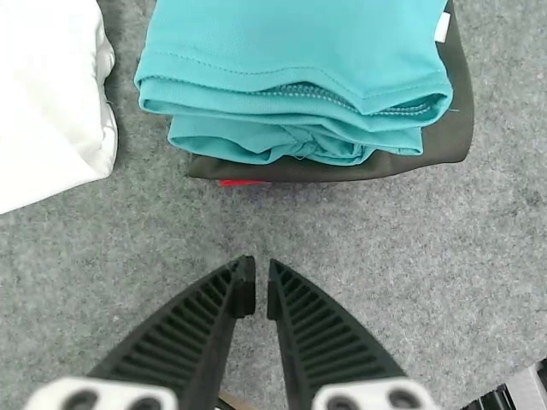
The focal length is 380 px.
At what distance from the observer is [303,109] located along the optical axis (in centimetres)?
17.3

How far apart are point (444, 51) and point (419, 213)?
3.97 inches

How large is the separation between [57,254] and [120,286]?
0.037 metres

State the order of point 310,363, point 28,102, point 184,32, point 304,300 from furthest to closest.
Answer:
point 28,102 → point 184,32 → point 304,300 → point 310,363

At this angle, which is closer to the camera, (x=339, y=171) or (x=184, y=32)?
(x=184, y=32)

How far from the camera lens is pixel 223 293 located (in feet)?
0.392

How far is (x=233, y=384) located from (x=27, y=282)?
123mm

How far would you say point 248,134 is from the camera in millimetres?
188

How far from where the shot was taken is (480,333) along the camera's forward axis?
0.838ft

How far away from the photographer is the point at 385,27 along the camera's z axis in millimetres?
186

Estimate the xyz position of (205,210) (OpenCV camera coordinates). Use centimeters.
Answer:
(-4.5, 0.3, 22.5)

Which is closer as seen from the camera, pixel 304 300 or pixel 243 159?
pixel 304 300

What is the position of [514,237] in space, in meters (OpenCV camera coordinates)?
(0.161, 0.023, 0.268)

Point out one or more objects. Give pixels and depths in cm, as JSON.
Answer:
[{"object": "dark garment", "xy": [458, 120], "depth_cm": 20.1}]

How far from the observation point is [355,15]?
0.185 m

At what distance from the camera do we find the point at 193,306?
4.21 inches

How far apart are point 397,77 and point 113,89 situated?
0.156 meters

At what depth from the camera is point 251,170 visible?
20.2 cm
